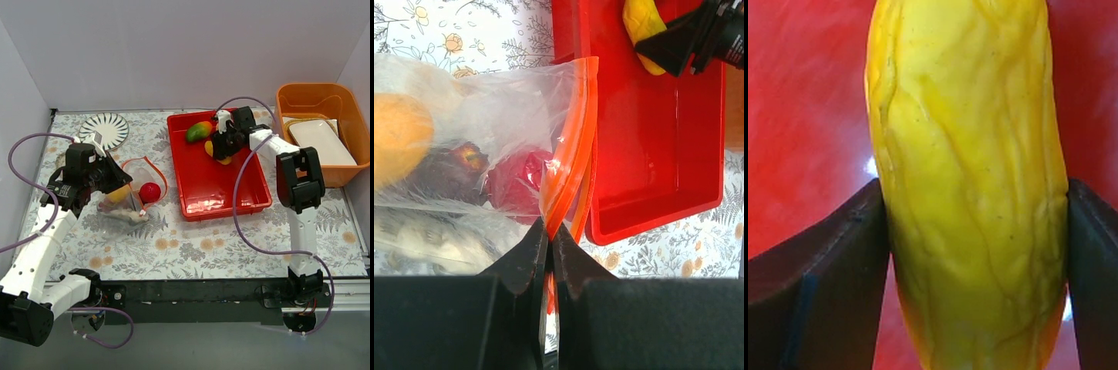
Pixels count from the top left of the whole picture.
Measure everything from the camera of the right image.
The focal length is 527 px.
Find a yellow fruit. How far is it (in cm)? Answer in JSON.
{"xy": [963, 131], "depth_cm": 11.0}
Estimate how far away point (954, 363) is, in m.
0.122
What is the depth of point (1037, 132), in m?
0.118
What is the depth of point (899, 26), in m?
0.111
